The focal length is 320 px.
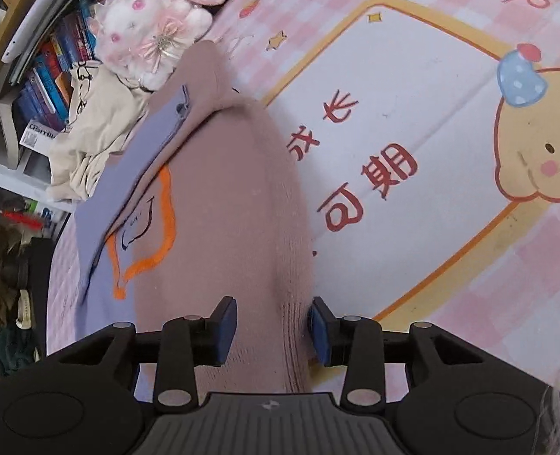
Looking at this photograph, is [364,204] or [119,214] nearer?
[364,204]

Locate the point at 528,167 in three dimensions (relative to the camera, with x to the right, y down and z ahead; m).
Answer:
(0.114, -0.027, 0.113)

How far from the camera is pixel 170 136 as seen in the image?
312 mm

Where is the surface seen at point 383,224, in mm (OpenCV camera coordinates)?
(52, -2, 157)

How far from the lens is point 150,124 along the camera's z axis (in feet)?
1.20

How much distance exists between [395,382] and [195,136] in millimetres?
269

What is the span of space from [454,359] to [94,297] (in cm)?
41.6

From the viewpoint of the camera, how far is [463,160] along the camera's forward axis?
0.447ft

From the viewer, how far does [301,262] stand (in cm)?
16.4

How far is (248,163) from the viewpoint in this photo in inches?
8.37

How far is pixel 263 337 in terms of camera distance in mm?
157

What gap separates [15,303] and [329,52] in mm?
870

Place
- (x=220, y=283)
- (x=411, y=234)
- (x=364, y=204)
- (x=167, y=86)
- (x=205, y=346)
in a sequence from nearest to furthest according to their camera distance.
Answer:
(x=205, y=346), (x=411, y=234), (x=364, y=204), (x=220, y=283), (x=167, y=86)

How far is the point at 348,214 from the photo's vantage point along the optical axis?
173mm

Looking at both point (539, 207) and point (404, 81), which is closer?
point (539, 207)

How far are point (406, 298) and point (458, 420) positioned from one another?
0.10 m

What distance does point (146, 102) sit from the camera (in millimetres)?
457

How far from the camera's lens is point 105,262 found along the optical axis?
0.36 m

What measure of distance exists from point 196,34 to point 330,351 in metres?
0.47

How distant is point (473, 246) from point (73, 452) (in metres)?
0.15

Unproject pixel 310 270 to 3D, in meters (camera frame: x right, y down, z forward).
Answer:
(0.015, 0.022, 0.162)

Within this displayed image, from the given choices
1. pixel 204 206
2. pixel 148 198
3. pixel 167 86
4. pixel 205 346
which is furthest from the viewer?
pixel 167 86

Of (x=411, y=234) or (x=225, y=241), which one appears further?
(x=225, y=241)
